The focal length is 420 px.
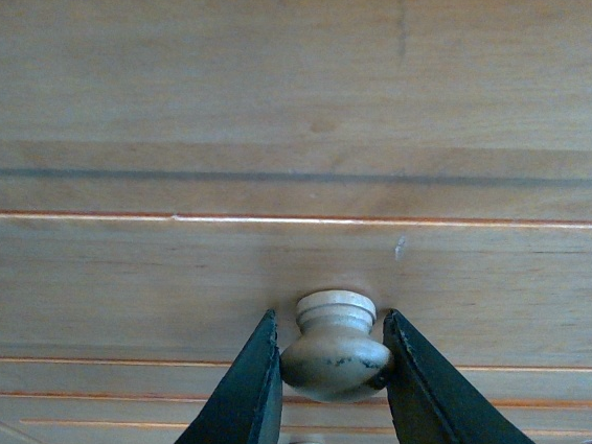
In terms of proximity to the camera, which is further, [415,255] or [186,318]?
[186,318]

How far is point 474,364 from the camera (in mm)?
124

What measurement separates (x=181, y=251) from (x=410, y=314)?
0.06m

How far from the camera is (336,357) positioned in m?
0.08

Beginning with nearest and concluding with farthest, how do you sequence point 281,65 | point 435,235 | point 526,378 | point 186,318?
point 281,65 → point 435,235 → point 186,318 → point 526,378

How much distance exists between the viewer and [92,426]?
19.4cm

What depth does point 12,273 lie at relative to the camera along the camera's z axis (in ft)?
0.28

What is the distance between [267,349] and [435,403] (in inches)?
1.20

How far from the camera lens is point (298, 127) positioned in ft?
0.20

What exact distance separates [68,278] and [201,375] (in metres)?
0.06

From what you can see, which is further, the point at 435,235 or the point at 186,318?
the point at 186,318

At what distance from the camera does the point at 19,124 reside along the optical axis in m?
0.06

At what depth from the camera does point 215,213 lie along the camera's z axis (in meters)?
0.07

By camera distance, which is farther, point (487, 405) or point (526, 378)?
point (526, 378)

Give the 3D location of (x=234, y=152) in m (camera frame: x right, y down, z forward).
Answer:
(-0.009, -0.011, 0.063)

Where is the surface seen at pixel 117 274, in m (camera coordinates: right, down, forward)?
(-0.037, 0.011, 0.086)

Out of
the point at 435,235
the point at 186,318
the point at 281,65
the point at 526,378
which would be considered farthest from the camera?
the point at 526,378

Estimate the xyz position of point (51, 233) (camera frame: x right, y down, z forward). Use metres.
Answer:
(-0.045, 0.002, 0.075)

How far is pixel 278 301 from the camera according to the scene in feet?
0.31

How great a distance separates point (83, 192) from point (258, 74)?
3.6 cm

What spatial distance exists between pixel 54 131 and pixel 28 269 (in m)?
0.04

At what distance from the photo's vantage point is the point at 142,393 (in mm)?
151

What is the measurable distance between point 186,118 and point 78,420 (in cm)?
18.2
